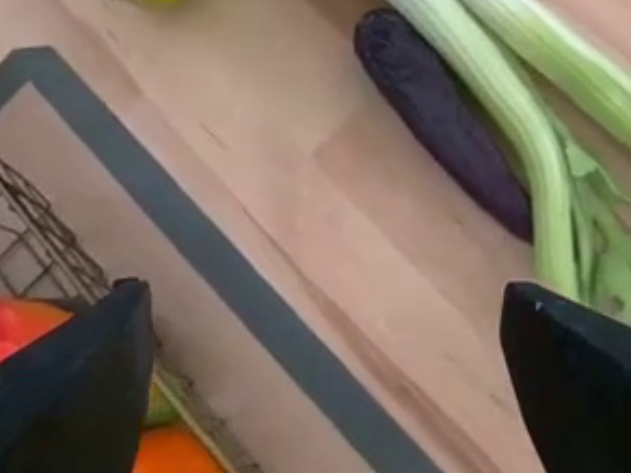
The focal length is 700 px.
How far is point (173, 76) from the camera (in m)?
0.435
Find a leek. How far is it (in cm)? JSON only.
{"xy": [504, 42], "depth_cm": 36.4}
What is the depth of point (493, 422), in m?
0.351
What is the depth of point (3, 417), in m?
0.064
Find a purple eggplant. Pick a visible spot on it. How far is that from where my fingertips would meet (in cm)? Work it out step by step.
Where the fingertips would meet: at (341, 310), depth ≈ 10.9 cm
Purple eggplant: at (398, 57), depth ≈ 37.2 cm
Ahead = object depth - fingertip depth = 37.2 - 10.9 = 26.3 cm
Right of the fingertips ≈ 5.6 cm
Down from the fingertips ≈ -8.9 cm
Straight-line distance = √(ahead² + right² + down²) = √(26.3² + 5.6² + (-8.9)²) = 28.3 cm
